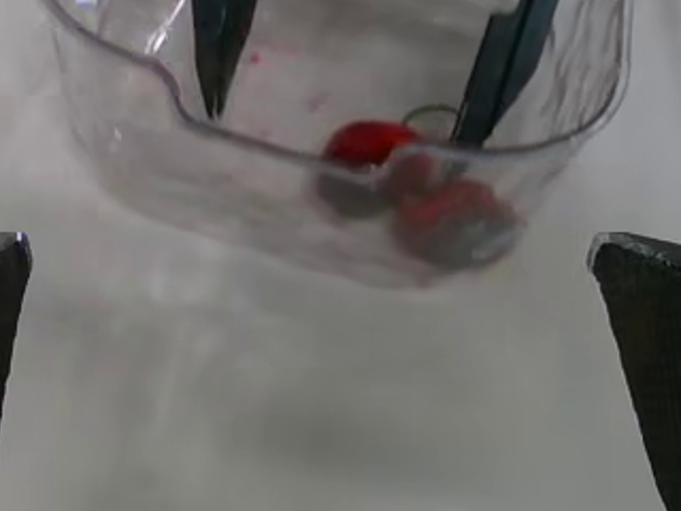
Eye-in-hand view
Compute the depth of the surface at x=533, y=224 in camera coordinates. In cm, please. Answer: 26.8cm.
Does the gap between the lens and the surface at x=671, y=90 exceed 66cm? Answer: Nope.
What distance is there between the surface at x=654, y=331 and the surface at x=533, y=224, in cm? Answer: 17.7cm.
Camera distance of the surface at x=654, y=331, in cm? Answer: 9.4cm.
